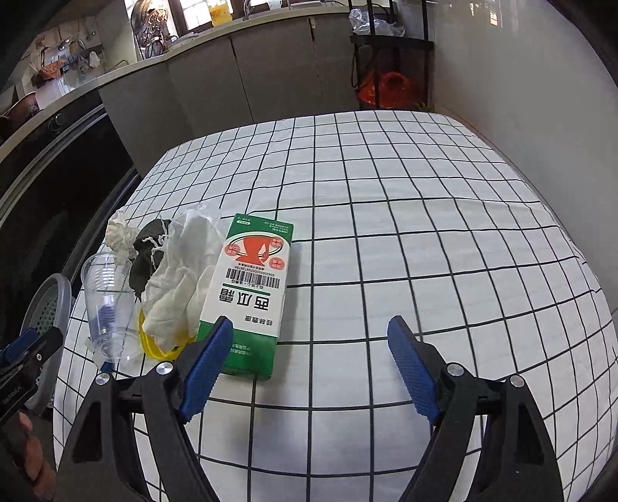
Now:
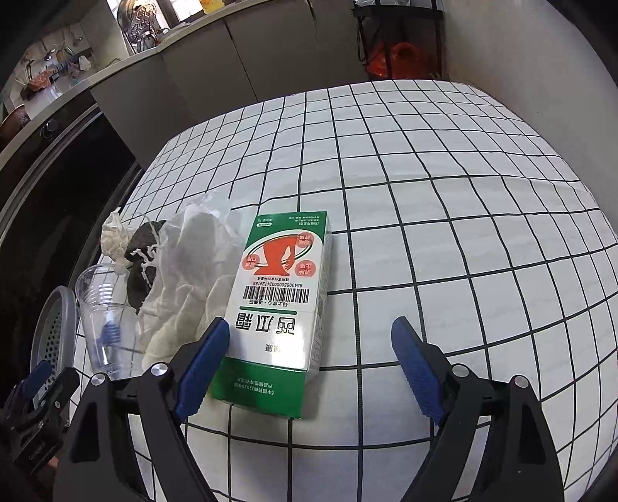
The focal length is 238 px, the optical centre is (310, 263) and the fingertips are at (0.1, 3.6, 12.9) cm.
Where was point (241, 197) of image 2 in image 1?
[230, 208]
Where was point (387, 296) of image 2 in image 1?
[338, 290]
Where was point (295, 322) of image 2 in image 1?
[269, 302]
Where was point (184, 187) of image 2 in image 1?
[180, 195]
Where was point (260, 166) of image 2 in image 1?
[248, 184]
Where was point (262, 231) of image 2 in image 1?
[242, 228]
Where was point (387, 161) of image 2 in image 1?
[353, 185]
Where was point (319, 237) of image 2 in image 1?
[287, 242]
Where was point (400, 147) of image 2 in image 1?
[367, 173]
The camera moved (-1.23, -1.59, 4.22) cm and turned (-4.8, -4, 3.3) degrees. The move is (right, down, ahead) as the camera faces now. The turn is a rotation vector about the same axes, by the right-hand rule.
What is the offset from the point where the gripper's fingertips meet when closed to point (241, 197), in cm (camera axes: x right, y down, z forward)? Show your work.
In image 1: (230, 208)
Lens distortion: small
Without the rotation = (230, 208) rotated by (4.8, 4, -3.3) degrees = (243, 192)
Shift in y = 192 - 197 = -5 px, too small to triangulate
Estimated depth ≈ 22.3 cm
Right of the camera ≈ -6.8 cm
Down from the camera ≈ -6.6 cm
Offset = (right, down, depth) - fingertips = (-6.8, -6.6, 22.3) - (0.1, 3.6, 12.9) = (-6.9, -10.2, 9.4) cm
Would closing now pinch that exact spot? no
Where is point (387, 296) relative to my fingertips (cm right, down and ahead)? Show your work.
In image 1: (338, 290)
Lens distortion: too large to triangulate
Estimated depth ≈ 13.8 cm
Right of the camera ≈ 4.7 cm
Down from the camera ≈ 2.0 cm
Offset = (right, down, depth) - fingertips = (4.7, 2.0, 13.8) - (0.1, 3.6, 12.9) = (4.6, -1.6, 0.9) cm
Would closing now pinch that exact spot? maybe
